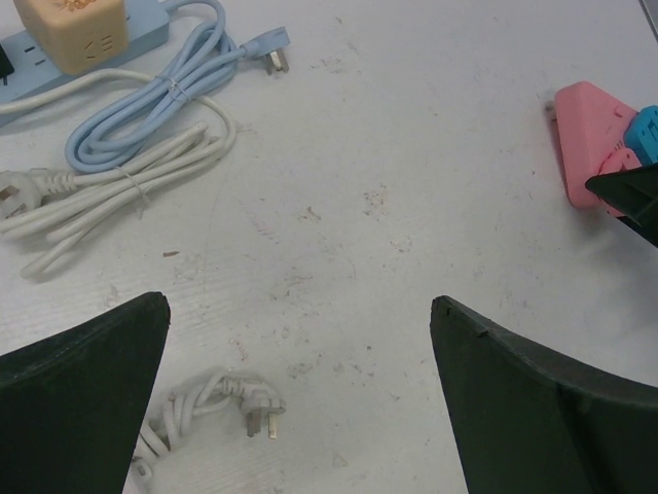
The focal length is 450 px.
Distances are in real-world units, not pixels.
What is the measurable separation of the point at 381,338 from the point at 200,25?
0.314 m

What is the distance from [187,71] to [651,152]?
0.500 m

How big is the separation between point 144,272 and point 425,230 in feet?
0.849

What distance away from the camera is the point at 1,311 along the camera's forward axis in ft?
0.993

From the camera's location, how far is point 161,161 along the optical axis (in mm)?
342

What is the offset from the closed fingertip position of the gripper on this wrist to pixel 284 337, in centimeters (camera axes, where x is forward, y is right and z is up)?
(21.8, -2.7, -5.6)

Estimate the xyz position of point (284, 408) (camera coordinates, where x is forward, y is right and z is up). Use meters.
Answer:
(0.340, -0.035, -0.124)

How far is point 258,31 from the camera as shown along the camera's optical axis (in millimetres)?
427

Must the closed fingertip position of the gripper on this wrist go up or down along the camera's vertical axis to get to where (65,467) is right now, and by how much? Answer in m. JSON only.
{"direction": "down", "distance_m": 0.027}

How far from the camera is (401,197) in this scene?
0.437 m

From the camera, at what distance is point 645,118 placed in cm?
50.7

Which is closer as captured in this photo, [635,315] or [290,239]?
[290,239]

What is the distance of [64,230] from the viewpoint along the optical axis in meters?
0.295

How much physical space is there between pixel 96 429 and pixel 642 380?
0.562 m

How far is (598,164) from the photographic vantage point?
0.487m

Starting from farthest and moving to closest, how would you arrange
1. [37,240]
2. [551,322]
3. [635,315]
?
[635,315]
[551,322]
[37,240]

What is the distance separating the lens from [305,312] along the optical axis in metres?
0.378

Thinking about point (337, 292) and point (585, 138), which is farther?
point (585, 138)

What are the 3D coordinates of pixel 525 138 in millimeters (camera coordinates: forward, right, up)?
(513, 223, 123)

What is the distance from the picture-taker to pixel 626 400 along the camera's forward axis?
2.52 inches

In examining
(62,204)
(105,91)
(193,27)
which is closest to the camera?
(62,204)

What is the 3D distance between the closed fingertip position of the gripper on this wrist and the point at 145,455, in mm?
229

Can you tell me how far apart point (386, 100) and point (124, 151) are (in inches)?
10.23

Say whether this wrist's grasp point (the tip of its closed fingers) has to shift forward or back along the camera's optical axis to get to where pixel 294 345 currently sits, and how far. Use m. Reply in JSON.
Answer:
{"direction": "forward", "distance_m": 0.220}

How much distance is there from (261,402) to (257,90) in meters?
0.275

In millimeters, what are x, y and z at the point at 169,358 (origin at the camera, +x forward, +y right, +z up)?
(333, -122, -85)
